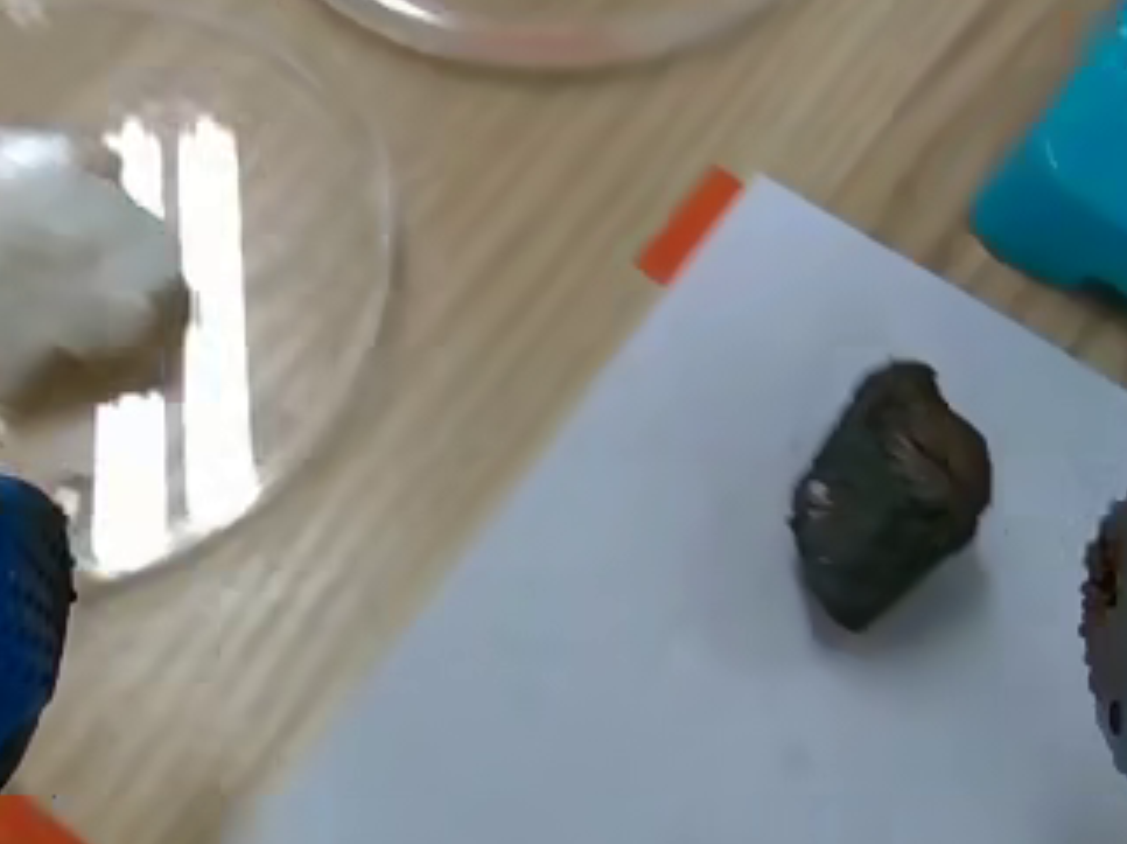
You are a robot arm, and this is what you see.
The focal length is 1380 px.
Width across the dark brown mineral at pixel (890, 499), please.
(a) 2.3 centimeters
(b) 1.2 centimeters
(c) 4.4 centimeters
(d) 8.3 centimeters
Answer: (a) 2.3 centimeters
